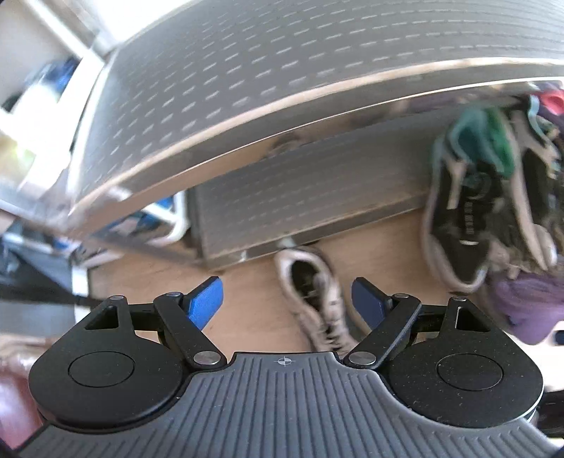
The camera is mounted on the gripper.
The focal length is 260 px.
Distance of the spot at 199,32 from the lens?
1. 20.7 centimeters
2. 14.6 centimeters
1.
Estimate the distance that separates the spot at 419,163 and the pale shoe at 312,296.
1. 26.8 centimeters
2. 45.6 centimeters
1.
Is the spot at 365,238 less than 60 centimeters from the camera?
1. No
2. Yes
2.
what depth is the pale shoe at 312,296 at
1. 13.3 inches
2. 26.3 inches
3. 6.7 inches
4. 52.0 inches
1.
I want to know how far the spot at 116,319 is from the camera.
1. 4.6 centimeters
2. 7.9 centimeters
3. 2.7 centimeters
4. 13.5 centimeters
2.
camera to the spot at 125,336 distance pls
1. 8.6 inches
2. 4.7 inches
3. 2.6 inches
3.
